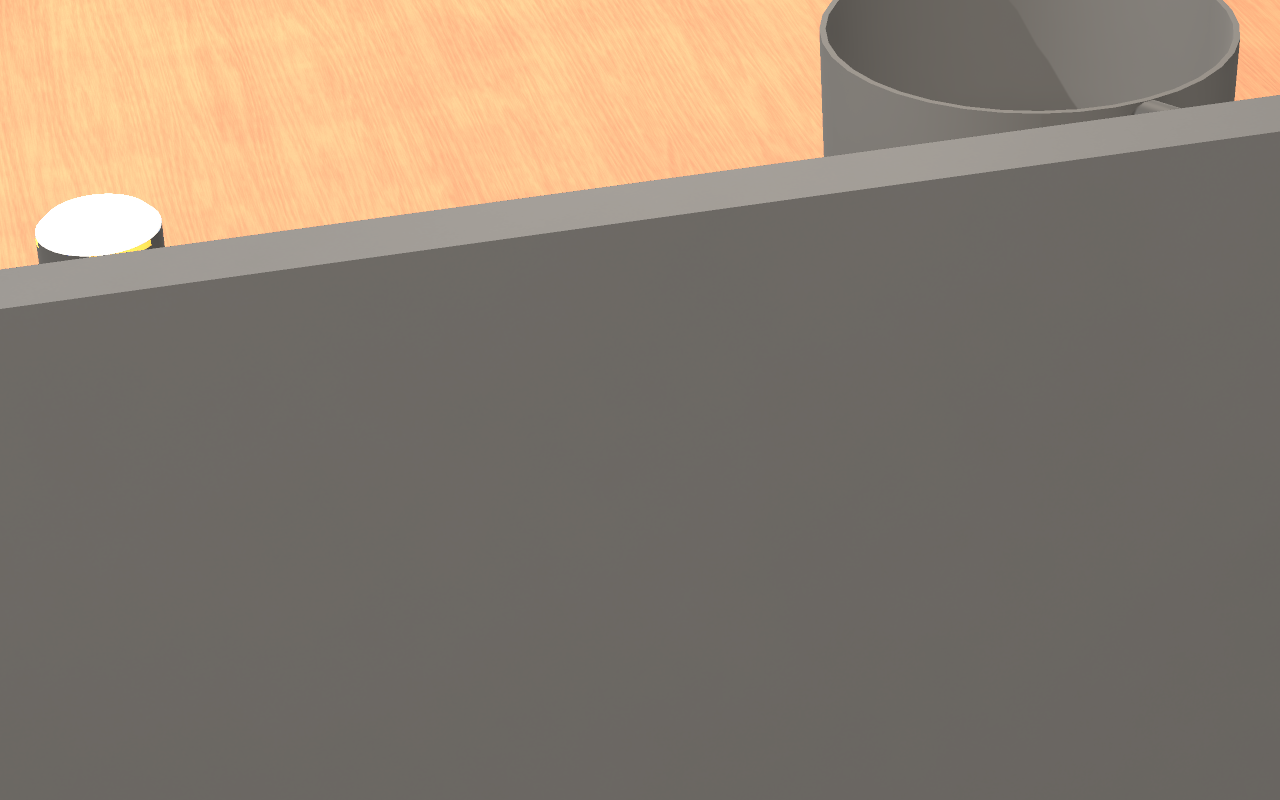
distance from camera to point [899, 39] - 1.64 m
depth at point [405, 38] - 1.86 m
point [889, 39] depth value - 1.64 m
